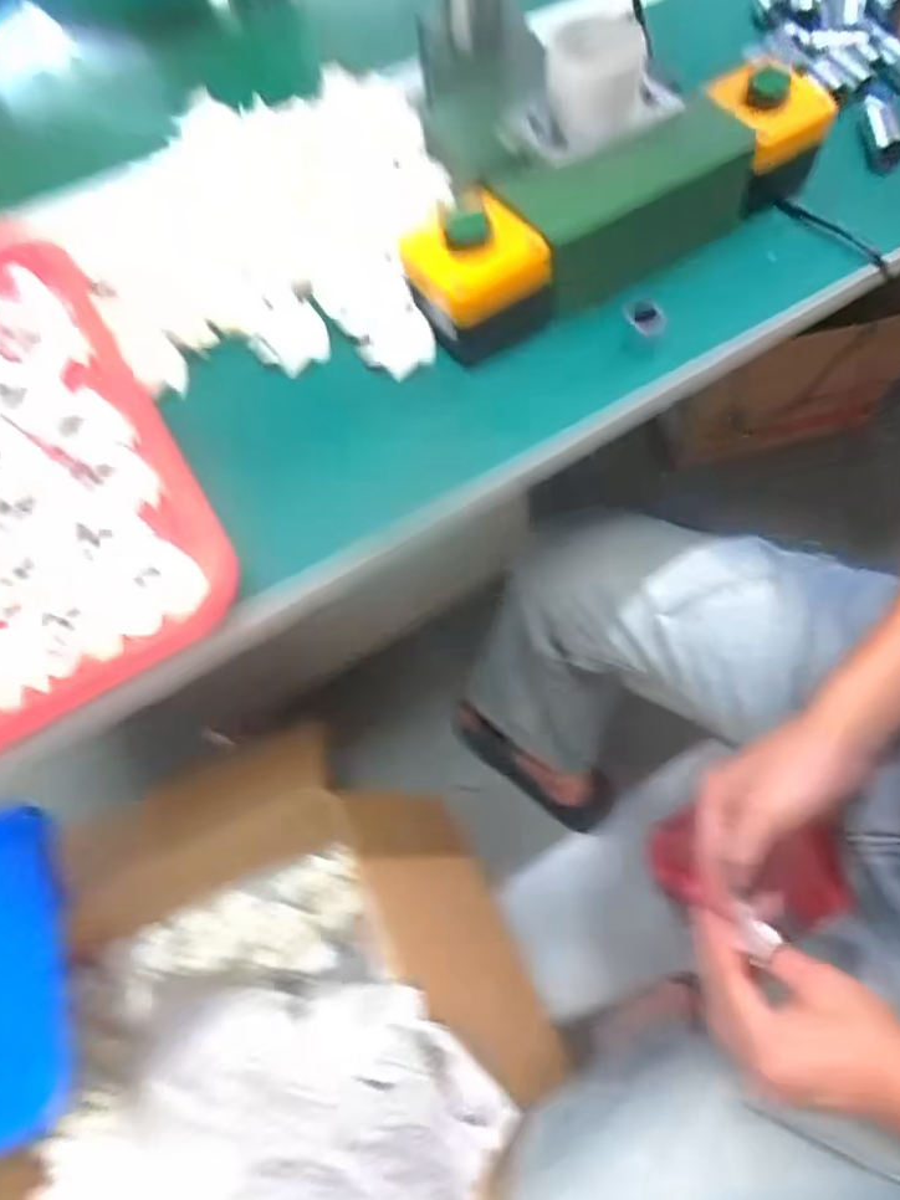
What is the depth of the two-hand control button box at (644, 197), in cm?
44.4
